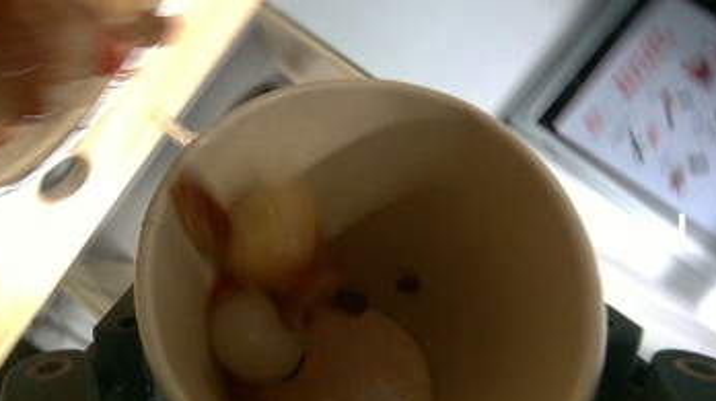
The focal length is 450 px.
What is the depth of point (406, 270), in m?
0.13
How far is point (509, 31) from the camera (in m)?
1.33
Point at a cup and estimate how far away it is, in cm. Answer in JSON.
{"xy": [488, 237], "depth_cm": 9.3}
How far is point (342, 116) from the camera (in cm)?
9.1
